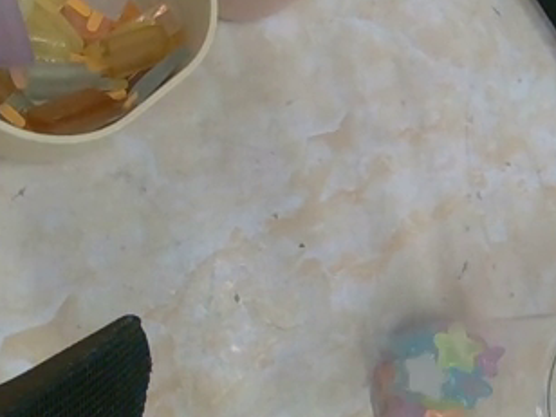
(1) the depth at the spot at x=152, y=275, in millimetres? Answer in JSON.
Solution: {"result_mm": 310}
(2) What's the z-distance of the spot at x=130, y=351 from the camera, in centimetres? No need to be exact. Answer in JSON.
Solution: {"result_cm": 14}
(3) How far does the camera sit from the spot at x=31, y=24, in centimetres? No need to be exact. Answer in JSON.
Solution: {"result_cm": 28}
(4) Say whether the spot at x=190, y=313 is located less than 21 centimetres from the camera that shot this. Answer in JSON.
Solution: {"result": false}
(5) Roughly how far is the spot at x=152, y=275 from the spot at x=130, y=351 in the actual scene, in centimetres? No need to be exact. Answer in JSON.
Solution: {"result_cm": 17}
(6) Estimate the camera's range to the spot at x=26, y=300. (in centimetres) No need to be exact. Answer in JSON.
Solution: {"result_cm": 29}
